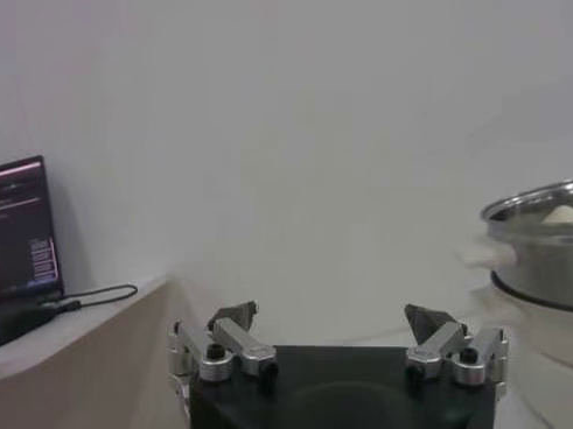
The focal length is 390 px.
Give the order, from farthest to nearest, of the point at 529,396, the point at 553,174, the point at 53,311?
1. the point at 553,174
2. the point at 53,311
3. the point at 529,396

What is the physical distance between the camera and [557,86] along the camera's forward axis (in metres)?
0.61

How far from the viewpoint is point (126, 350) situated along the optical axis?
2.451 ft

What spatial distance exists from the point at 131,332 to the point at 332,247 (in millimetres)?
411

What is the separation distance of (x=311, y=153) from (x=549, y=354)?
46.3 centimetres

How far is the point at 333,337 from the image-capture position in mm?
693

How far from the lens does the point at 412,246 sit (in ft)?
2.18

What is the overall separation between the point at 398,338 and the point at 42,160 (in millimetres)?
713

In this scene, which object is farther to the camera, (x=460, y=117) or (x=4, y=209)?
(x=4, y=209)

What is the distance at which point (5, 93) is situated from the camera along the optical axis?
741 millimetres

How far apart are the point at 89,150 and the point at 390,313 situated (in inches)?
24.49

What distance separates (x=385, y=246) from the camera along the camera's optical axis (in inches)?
26.40

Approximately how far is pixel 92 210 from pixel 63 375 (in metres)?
0.33

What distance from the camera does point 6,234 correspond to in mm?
721

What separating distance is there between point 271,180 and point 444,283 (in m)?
0.36

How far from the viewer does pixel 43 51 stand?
0.73m

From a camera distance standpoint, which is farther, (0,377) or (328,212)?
(328,212)

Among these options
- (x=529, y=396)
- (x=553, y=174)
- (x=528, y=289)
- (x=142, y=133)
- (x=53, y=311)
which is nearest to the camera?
(x=528, y=289)

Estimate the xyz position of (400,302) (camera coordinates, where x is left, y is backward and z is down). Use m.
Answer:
(-0.206, -0.674, 0.158)

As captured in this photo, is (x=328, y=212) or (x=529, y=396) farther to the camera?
(x=328, y=212)

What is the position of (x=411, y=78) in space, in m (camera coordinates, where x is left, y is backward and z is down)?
(-0.215, -0.643, -0.233)

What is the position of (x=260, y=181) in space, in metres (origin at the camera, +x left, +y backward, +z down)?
(0.044, -0.693, -0.059)

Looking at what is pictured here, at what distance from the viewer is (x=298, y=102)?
67.3 cm
